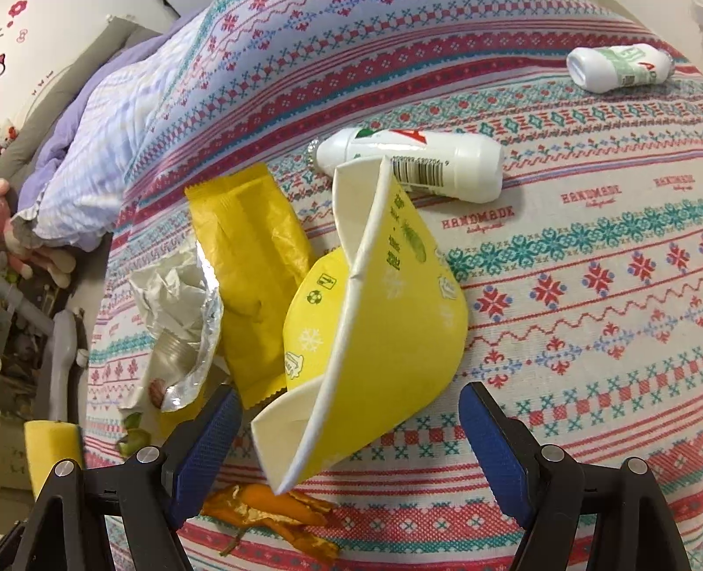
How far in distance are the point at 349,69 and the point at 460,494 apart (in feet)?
0.907

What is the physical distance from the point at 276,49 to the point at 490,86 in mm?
157

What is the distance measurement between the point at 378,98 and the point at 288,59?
0.076 m

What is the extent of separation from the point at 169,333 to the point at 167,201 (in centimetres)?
22.5

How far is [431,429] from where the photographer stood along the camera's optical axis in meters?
0.133

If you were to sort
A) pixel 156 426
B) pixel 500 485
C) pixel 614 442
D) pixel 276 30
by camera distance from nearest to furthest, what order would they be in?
pixel 500 485 → pixel 614 442 → pixel 156 426 → pixel 276 30

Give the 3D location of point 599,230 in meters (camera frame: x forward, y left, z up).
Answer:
(0.133, -0.127, 0.035)

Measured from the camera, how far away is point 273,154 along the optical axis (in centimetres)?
25.1

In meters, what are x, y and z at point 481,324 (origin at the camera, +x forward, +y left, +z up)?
(0.142, -0.059, -0.012)

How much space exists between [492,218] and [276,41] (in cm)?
18.5

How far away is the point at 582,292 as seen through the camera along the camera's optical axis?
12.7 cm

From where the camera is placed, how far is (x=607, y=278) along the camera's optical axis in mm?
123

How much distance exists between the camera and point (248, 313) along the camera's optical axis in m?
0.150

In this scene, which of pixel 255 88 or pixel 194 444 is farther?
pixel 255 88

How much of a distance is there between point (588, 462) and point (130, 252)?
440 mm

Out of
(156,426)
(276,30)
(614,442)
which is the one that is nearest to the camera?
(614,442)

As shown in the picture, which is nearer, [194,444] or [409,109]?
[194,444]

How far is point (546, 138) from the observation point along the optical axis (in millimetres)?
162

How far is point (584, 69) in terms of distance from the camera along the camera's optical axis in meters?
0.145

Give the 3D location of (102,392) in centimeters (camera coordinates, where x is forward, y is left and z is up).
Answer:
(25.9, 26.7, -10.1)

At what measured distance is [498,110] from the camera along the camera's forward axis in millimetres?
183

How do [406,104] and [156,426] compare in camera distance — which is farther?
[406,104]

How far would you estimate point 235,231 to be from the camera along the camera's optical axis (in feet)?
0.528
